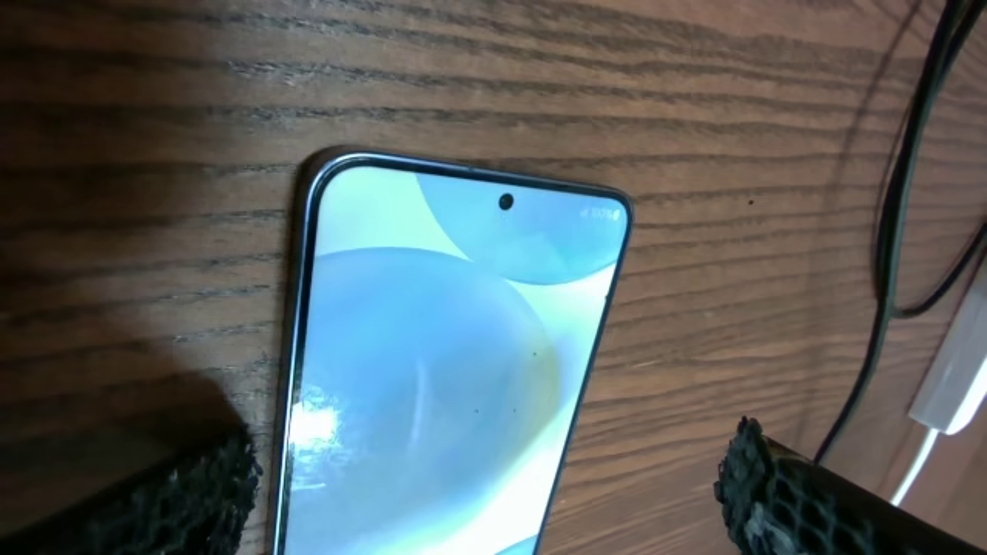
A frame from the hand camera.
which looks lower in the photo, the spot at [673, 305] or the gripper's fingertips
The gripper's fingertips are lower in the photo.
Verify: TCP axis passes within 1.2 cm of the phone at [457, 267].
No.
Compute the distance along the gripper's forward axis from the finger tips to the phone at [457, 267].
Along the tool axis, the phone at [457, 267] sits beyond the tool tip by 2.1 cm.
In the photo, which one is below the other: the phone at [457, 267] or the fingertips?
The fingertips appear below the phone at [457, 267] in the photo.
